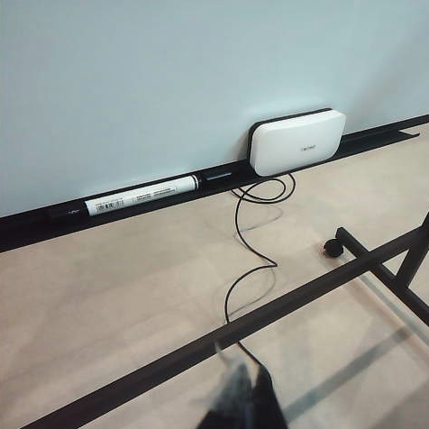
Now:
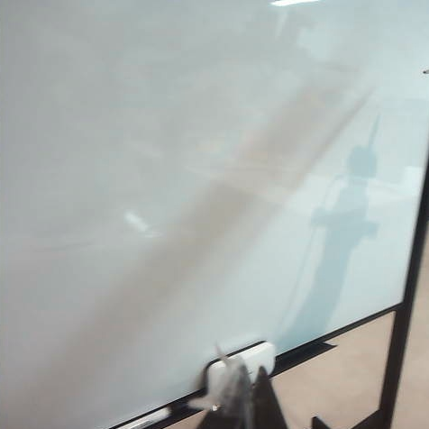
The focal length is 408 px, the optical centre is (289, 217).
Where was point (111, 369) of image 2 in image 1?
[107, 97]
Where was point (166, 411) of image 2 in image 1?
[193, 180]
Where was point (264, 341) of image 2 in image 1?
[330, 110]
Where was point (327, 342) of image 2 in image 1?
[404, 130]
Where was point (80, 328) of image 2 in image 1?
[43, 2]
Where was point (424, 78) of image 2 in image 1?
out of view
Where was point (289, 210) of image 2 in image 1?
out of view
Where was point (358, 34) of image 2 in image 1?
out of view
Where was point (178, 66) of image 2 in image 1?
out of view
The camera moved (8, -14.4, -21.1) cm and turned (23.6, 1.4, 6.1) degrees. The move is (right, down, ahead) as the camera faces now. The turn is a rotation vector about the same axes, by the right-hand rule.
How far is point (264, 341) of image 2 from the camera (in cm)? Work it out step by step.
Match in image 1: (330, 110)
Lens distortion: small
Without the rotation = (330, 110) rotated by (-23.6, -1.4, -6.1) degrees = (317, 278)
Disparity in y = 278 - 341 = -63 px
Pixels from centre = 278 - 217 = 61 px
Depth = (focal length * move down - pixels from centre * move ahead) / disparity = (408 * (-14.4) - 61 * (-21.1)) / (-63) = (-5875.2 - (-1287.1)) / (-63) = -4588.1 / (-63) = 72.8 cm
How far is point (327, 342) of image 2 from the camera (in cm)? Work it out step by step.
Match in image 1: (404, 130)
Lens distortion: small
Without the rotation = (404, 130) rotated by (-23.6, -1.4, -6.1) degrees = (392, 289)
Disparity in x = 392 - 327 = 65 px
Pixels from centre = 392 - 289 = 103 px
Depth = (focal length * move right - pixels from centre * move ahead) / disparity = (408 * 8 - 103 * (-21.1)) / 65 = (3264 - (-2173.3)) / 65 = 5437.3 / 65 = 83.7 cm
